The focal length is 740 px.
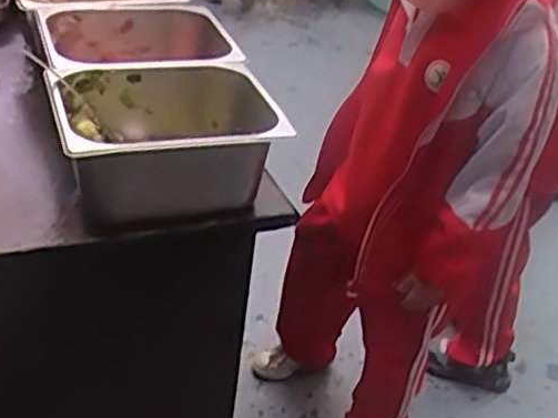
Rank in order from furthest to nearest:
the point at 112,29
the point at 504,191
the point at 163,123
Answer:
the point at 112,29 > the point at 163,123 > the point at 504,191

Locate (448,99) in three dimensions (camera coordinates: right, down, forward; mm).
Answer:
(263, -170, 1146)

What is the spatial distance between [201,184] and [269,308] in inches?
35.73

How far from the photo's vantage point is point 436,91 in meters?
1.179

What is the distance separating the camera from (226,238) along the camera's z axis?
118.4 centimetres

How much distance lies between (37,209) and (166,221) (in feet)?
0.671

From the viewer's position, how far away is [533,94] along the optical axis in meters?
1.112

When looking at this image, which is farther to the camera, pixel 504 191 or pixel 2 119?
pixel 2 119

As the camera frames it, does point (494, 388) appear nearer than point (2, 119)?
No

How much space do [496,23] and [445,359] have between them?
103.8 centimetres

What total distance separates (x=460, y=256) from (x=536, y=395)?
2.981ft

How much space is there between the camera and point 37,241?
1062mm

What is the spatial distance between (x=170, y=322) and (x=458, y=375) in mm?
957

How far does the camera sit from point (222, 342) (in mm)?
1246

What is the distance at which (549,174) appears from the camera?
60.87 inches

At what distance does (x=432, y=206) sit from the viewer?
1216 millimetres

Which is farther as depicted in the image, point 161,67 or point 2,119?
point 2,119

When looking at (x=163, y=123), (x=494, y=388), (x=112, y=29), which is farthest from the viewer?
(x=494, y=388)

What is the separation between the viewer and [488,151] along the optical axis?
112.5cm

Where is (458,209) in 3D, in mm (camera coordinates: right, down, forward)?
(287, 0, 1186)

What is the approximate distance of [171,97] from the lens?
1264mm

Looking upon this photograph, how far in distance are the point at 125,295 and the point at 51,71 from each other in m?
0.367

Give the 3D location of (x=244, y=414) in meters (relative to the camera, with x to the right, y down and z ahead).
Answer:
(-0.079, 0.473, 1.719)
